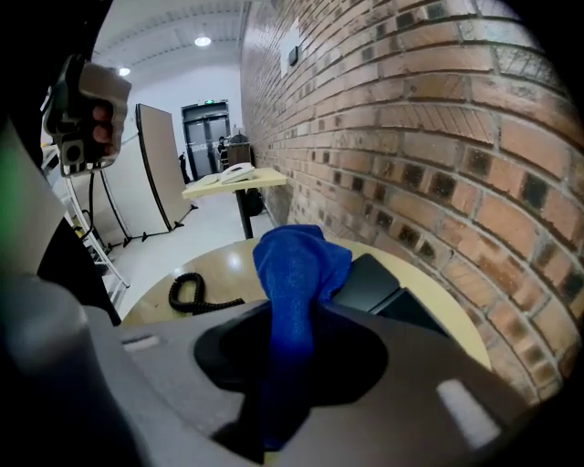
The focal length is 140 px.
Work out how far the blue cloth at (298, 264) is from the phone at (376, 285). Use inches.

2.7 inches

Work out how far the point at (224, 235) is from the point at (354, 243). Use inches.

64.5 inches

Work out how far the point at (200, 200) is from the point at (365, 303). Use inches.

137.1 inches

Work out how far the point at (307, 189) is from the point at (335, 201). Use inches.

9.3 inches

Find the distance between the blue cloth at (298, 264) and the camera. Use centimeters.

10.2 centimeters

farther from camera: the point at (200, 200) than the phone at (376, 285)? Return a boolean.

true

